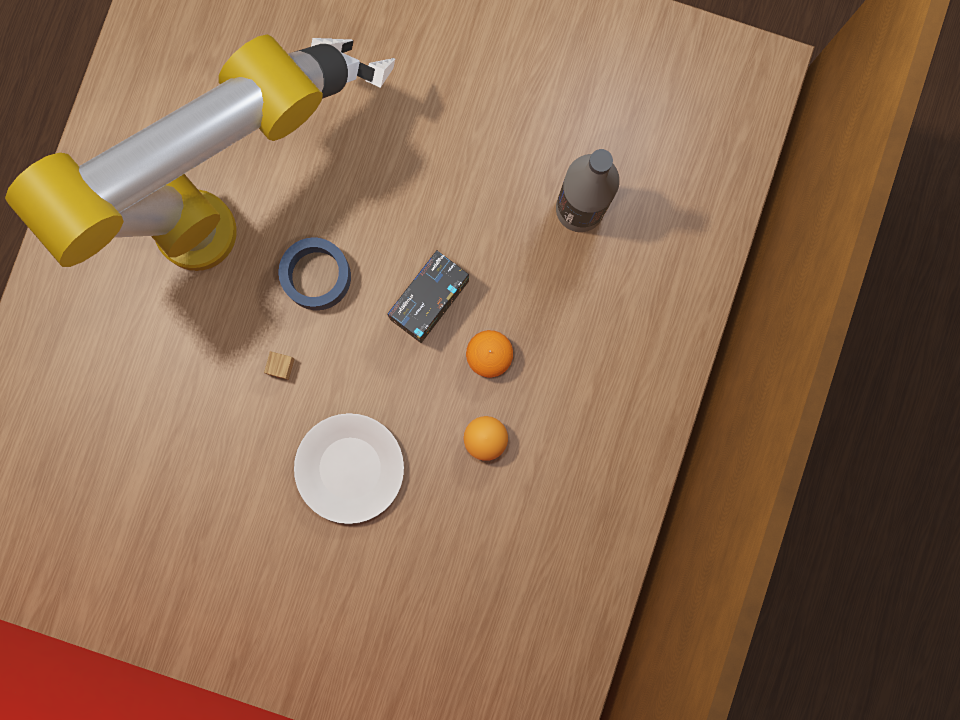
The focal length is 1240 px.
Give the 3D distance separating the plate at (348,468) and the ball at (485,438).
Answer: Somewhere around 0.22 metres.
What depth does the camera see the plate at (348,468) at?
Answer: 1.88 metres.
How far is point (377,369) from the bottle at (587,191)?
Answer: My estimate is 0.44 metres.
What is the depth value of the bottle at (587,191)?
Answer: Roughly 1.70 metres from the viewpoint.
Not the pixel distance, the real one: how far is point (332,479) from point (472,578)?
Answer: 0.26 metres or so.
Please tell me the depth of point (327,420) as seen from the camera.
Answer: I'd say 1.87 metres.
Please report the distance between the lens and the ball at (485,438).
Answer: It's roughly 1.82 metres from the lens.
